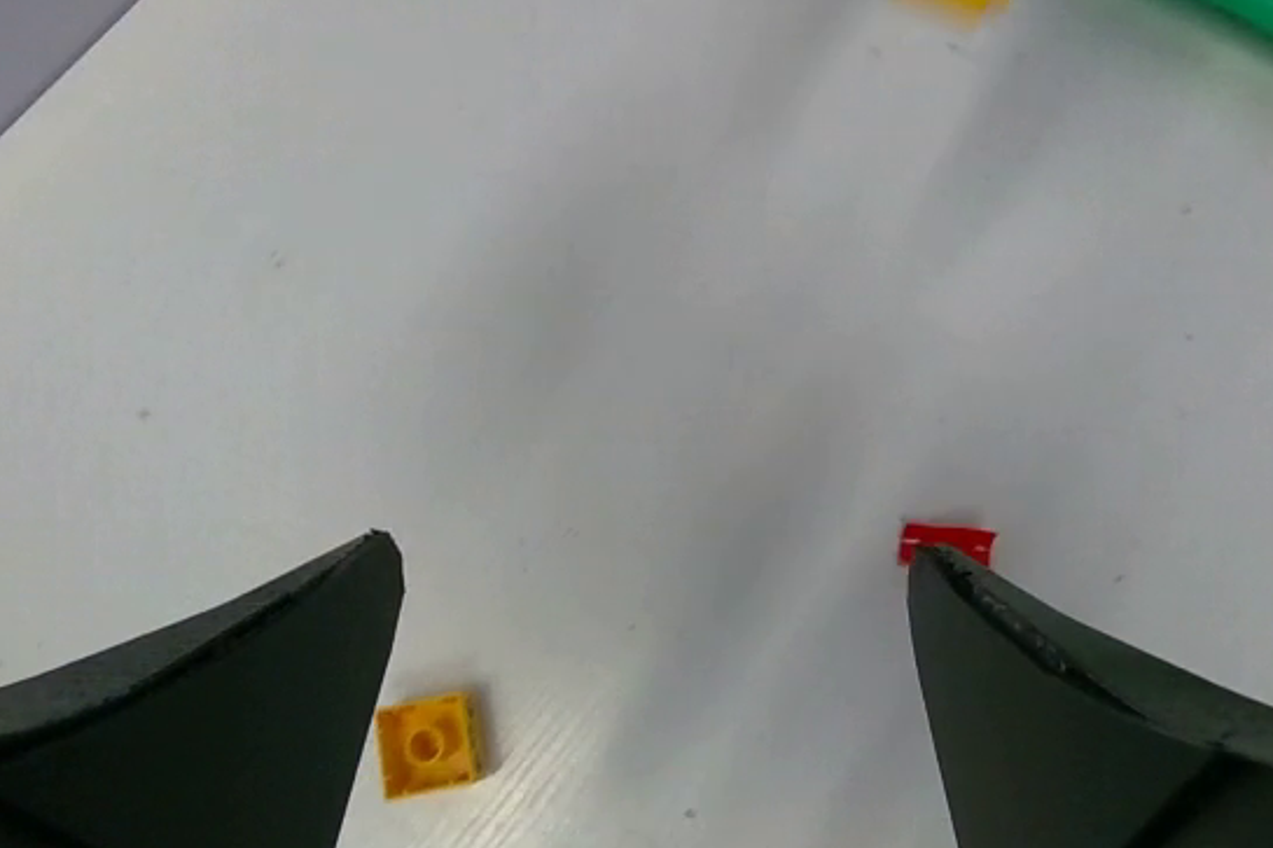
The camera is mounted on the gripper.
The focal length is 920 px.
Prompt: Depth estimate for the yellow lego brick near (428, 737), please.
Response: Approx. 323 mm

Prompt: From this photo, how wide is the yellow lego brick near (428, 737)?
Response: Approx. 35 mm

